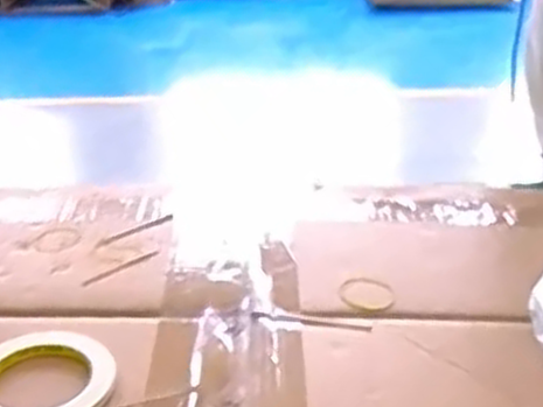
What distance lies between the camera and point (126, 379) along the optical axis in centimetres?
66.2

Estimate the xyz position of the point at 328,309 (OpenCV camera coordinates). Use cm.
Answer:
(4.5, 8.7, 75.4)

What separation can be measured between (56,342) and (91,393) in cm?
7.0

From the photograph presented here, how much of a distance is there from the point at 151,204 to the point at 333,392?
0.35 metres

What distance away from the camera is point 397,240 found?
865 mm

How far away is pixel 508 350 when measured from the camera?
0.71 metres

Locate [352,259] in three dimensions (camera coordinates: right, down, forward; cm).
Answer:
(7.1, 5.0, 83.1)

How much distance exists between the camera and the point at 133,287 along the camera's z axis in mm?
783

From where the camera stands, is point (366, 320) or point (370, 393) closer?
point (370, 393)

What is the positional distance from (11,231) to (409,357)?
0.41 metres

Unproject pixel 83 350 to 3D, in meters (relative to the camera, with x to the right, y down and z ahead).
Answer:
(-0.145, 0.114, 0.684)

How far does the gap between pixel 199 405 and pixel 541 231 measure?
1.311 feet

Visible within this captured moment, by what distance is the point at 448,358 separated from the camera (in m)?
0.71

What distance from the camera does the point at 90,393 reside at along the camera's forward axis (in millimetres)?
649

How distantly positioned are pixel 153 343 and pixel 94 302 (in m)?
0.09

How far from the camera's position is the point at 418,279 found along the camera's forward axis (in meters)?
0.80

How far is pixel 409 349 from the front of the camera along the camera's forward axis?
0.72m

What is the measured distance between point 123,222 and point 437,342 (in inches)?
13.27

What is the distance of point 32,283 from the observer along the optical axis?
79.4cm
